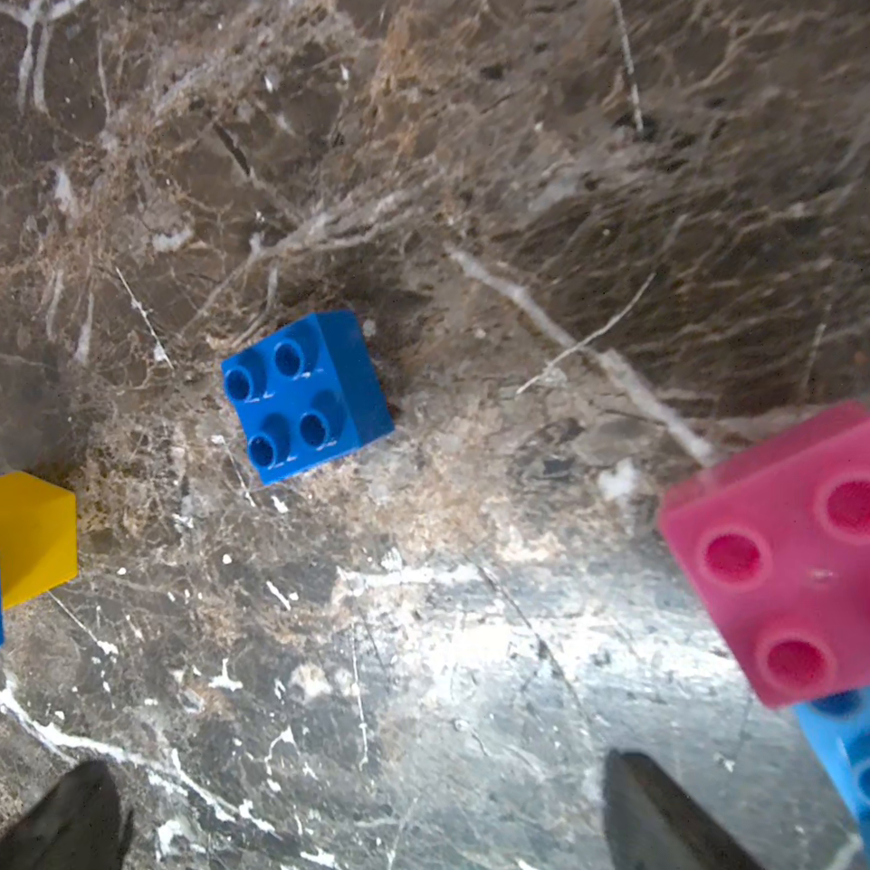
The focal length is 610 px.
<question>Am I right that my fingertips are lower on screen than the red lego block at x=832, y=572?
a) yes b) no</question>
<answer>a) yes</answer>
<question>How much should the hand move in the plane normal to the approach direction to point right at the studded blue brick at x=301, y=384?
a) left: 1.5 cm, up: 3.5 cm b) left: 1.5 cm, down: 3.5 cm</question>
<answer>a) left: 1.5 cm, up: 3.5 cm</answer>
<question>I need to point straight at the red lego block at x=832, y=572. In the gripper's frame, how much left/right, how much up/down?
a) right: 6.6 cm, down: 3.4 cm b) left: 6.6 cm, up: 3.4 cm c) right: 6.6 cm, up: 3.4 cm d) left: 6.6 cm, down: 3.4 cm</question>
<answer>c) right: 6.6 cm, up: 3.4 cm</answer>
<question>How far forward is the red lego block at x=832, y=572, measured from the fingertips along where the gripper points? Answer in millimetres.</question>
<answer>7 mm</answer>
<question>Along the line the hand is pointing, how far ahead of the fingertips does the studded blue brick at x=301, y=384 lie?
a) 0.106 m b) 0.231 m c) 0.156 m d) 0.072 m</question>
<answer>d) 0.072 m</answer>
